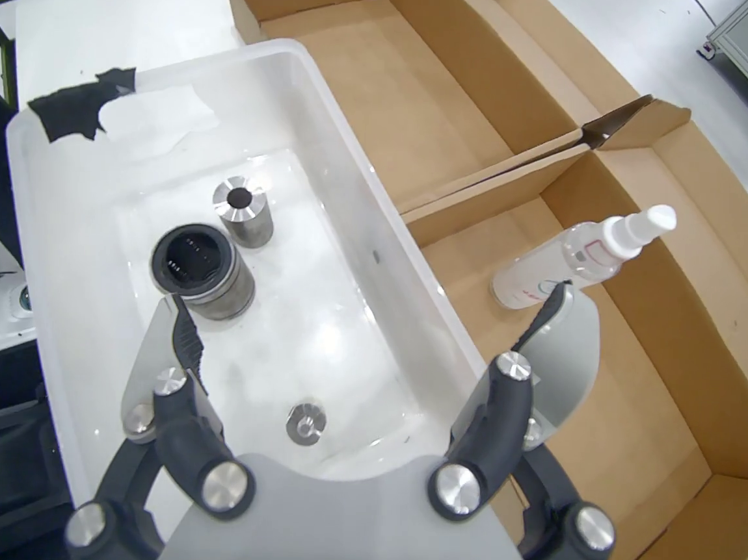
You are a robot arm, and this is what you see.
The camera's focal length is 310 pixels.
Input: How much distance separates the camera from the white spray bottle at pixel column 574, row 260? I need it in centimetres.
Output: 18.6 centimetres.
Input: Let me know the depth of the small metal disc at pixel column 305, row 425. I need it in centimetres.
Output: Somewhere near 18.2 centimetres.
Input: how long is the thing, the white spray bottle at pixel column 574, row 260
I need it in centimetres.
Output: It measures roughly 13.5 centimetres.
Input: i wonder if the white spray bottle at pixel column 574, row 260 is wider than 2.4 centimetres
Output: Yes
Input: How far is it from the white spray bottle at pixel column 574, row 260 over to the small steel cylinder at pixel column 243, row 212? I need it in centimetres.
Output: They're about 21.8 centimetres apart.
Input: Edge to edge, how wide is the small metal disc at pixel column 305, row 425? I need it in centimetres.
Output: Maybe 2.2 centimetres.
